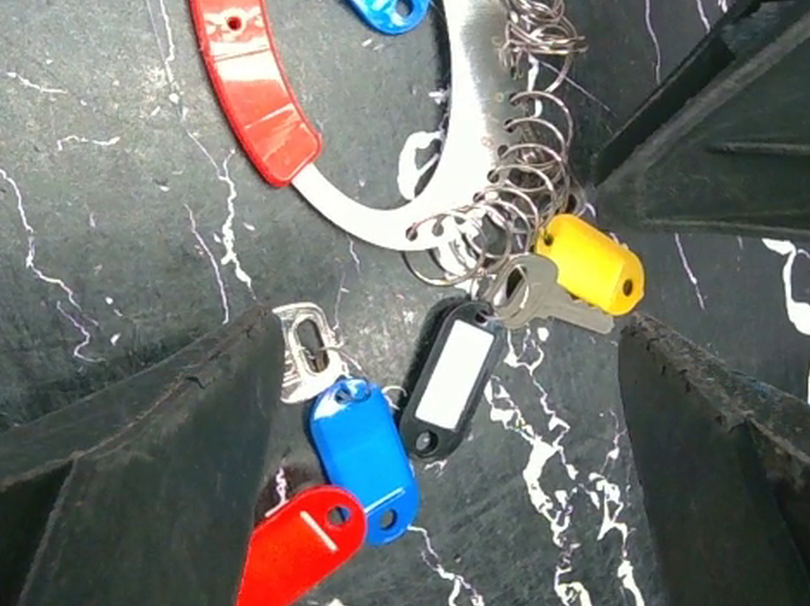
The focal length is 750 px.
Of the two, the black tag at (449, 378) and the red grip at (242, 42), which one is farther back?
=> The black tag.
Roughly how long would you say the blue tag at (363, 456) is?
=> 4.8 centimetres.
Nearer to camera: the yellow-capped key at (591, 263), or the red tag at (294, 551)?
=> The red tag.
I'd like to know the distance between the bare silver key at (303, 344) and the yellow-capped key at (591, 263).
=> 9.5 centimetres.
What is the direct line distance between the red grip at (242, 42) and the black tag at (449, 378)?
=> 10.7 centimetres.
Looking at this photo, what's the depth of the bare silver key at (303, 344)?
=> 19.7 centimetres.
